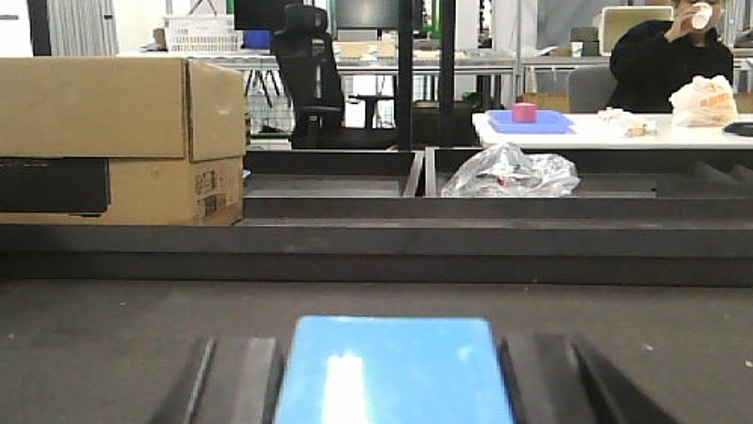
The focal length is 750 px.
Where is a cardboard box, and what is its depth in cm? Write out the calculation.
Position in the image: (119, 141)
Edges: (73, 58), (73, 222)
Size in pixels = 222 - 58 = 164 px
Physical size ~ 21.2 cm
Distance = focal length * physical size / size in pixels = 750 * 21.2 / 164 = 97.0 cm
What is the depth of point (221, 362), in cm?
9.9
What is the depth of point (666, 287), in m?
0.93
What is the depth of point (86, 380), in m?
0.72
